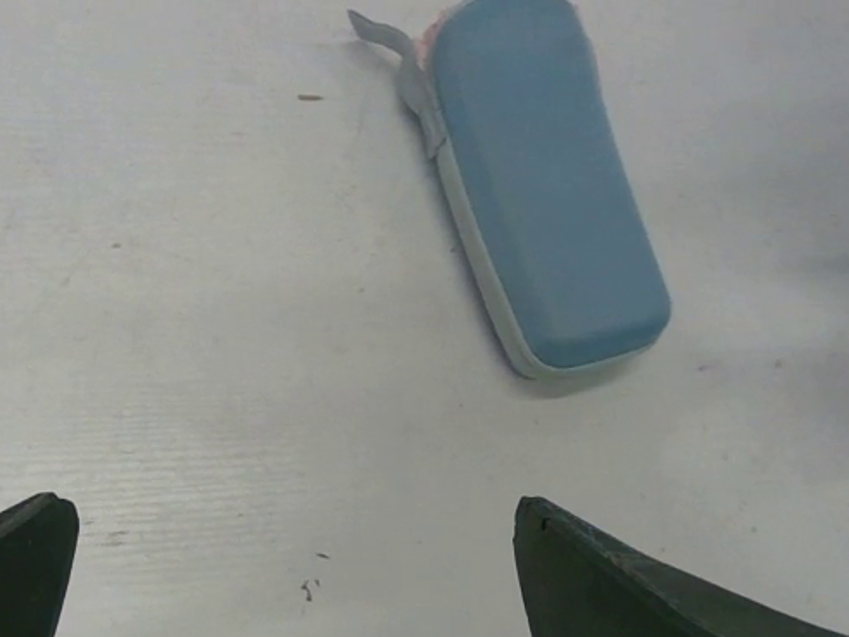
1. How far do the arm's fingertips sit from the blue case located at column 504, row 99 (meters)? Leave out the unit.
0.252
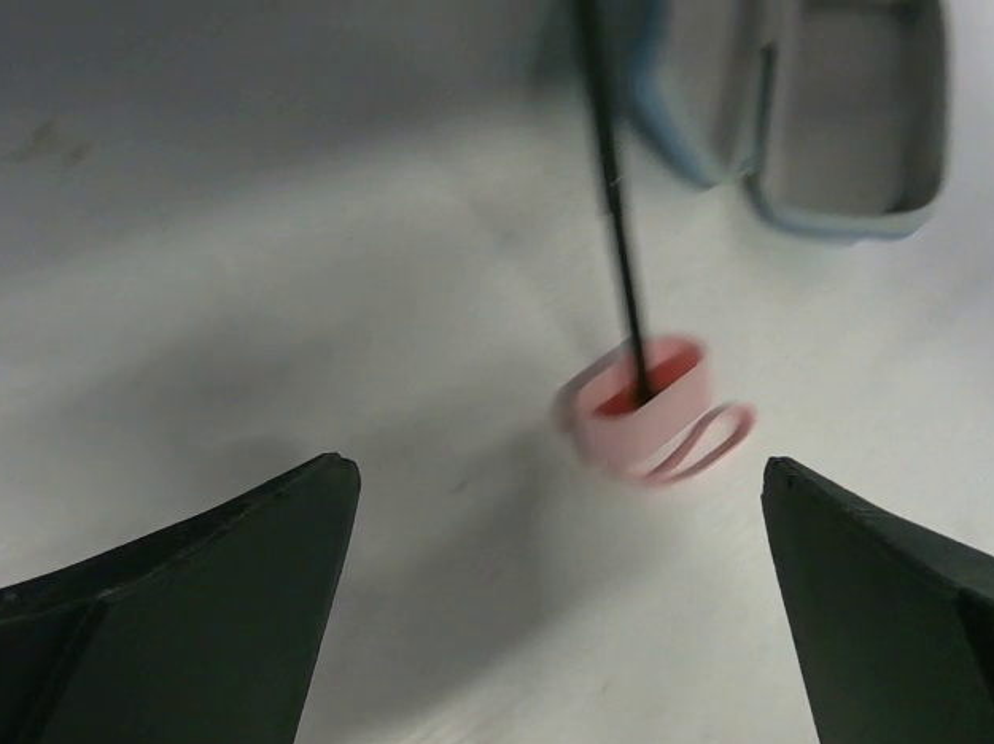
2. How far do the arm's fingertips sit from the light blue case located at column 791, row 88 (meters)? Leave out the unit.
0.298
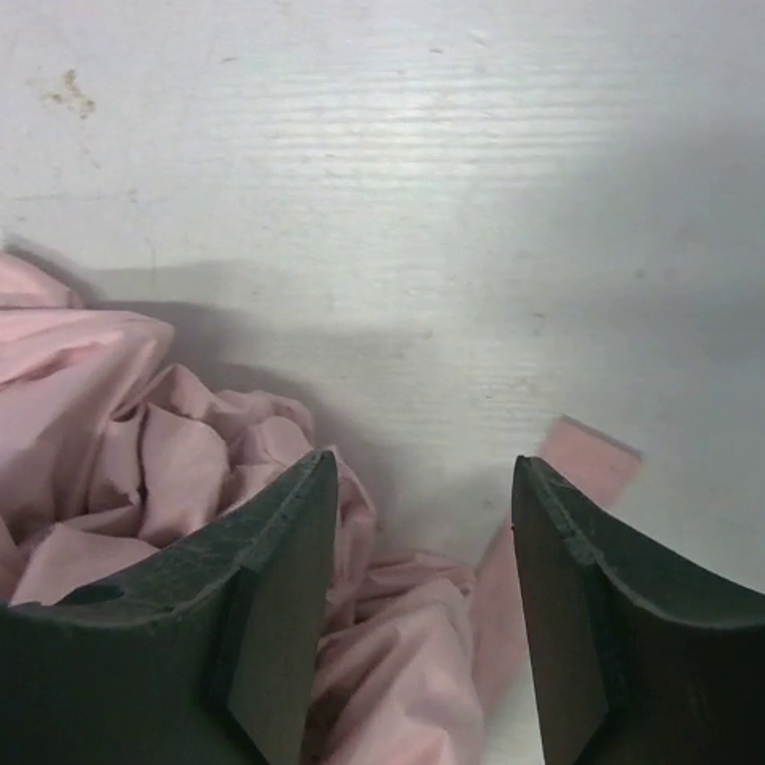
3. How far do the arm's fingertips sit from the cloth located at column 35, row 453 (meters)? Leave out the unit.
0.114
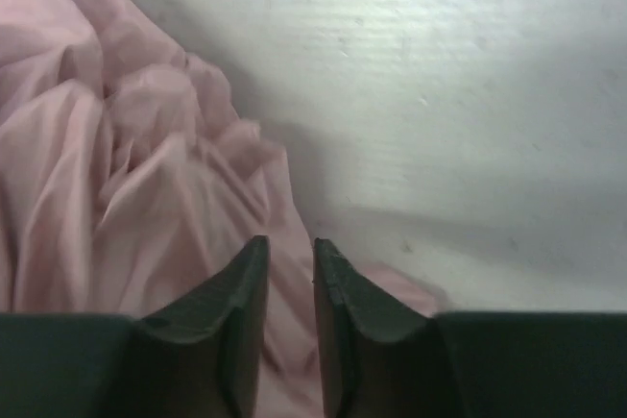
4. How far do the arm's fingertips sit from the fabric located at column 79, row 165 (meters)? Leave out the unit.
0.086
